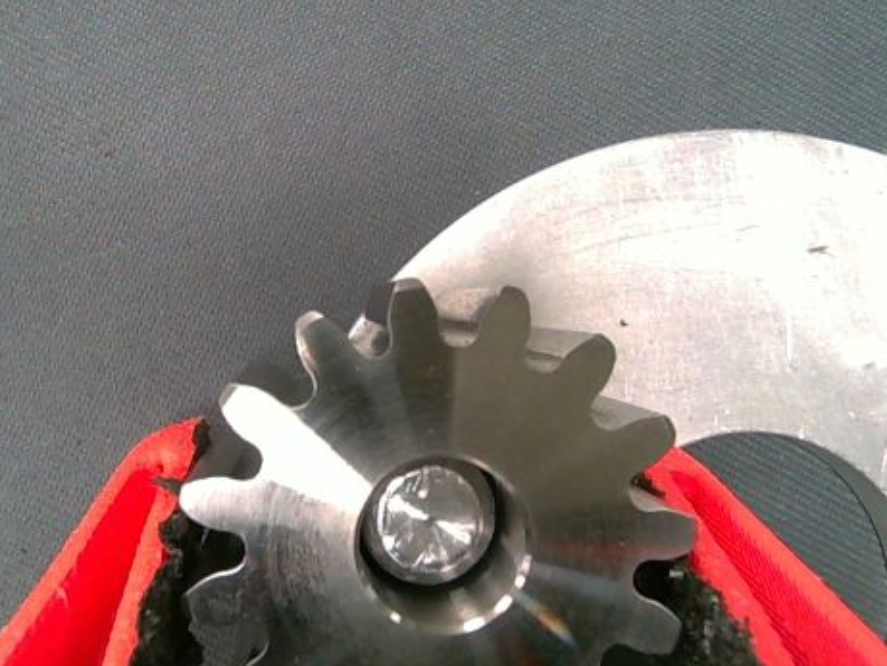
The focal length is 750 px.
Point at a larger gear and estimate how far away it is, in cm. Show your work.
Position in the image: (370, 640)
Endpoints: (181, 499), (653, 499)
Apparent span = 653 − 181 = 472 px
True span ≈ 4.5 cm
Depth = focal length × true span ÷ apparent span = 750 × 4.5 ÷ 472 = 7.2 cm
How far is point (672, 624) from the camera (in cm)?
7.0
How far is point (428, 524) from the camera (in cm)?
7.1
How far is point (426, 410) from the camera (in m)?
0.071
